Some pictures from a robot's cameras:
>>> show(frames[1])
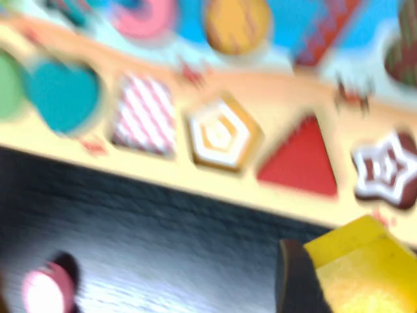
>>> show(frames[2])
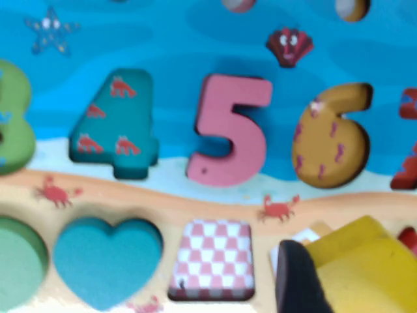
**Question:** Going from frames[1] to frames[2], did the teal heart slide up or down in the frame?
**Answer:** down

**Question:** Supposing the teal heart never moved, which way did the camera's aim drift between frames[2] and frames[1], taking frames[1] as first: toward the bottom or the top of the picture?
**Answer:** the top

